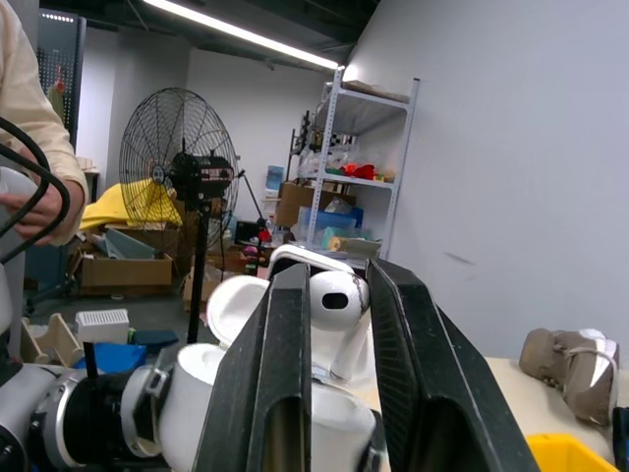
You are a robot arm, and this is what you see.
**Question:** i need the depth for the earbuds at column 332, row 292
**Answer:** about 10.0 centimeters

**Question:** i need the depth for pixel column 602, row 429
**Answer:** about 54.6 centimeters

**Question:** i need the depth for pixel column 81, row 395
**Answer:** about 26.0 centimeters

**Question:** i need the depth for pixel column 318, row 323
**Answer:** about 10.2 centimeters

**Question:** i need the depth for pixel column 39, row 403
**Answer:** about 26.5 centimeters

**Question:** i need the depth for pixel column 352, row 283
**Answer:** about 10.1 centimeters

